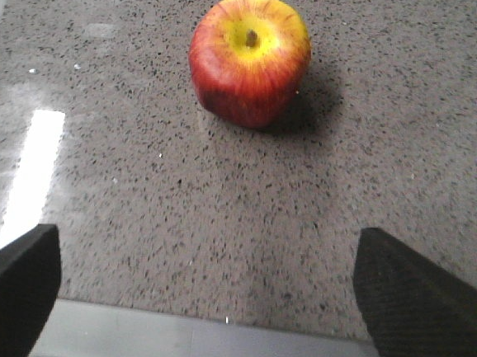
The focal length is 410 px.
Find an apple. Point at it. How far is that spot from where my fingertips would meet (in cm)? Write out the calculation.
Where the fingertips would meet: at (212, 254), depth ≈ 12.0 cm
Apple: at (250, 51), depth ≈ 21.7 cm
Ahead = object depth - fingertip depth = 21.7 - 12.0 = 9.7 cm
Right of the fingertips ≈ 2.0 cm
Down from the fingertips ≈ -8.4 cm
Straight-line distance = √(ahead² + right² + down²) = √(9.7² + 2.0² + (-8.4)²) = 13.0 cm
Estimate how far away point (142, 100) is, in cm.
27.5
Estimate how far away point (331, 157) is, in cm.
25.8
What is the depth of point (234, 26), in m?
0.217
